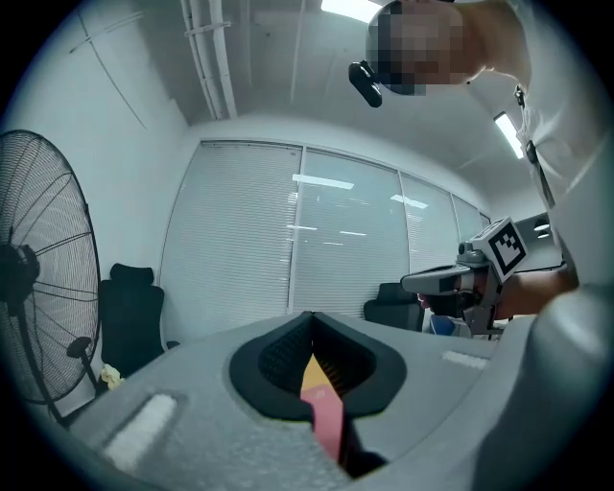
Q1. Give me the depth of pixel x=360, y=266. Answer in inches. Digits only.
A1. 45.0

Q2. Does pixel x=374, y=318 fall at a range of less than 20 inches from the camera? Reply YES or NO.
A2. NO

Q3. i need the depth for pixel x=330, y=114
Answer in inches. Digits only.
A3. 56.4

